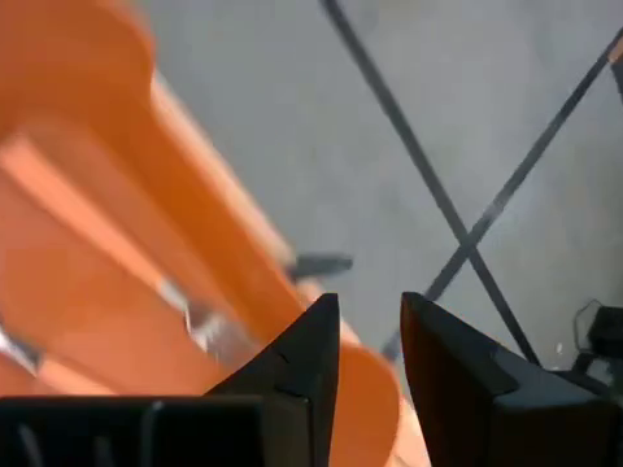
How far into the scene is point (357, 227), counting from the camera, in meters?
1.40 meters
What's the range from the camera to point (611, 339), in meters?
2.09 meters
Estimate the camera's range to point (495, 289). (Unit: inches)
70 inches
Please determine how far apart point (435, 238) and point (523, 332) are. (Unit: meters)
0.72 meters
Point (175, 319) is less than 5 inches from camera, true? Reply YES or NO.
NO
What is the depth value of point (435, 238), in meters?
1.59 meters
